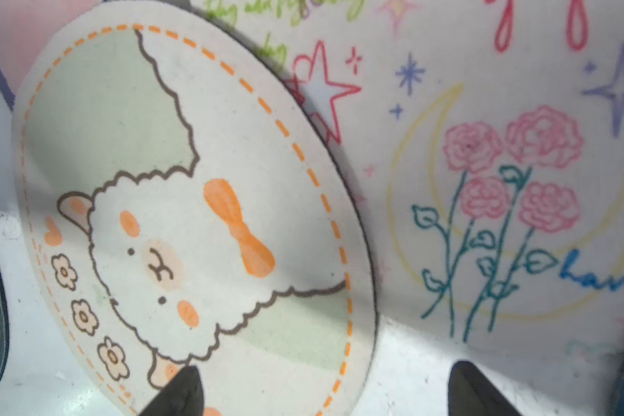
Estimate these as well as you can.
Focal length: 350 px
> tcp to the butterfly coaster at pixel x=533, y=93 along the approach axis, how far
Approximately 2.3 centimetres.
> I need to center on the butterfly coaster at pixel x=533, y=93. Shift left or right?
Right.
> From the hand camera, give the butterfly coaster at pixel x=533, y=93's vertical offset from the gripper centerline.
6.8 centimetres up.
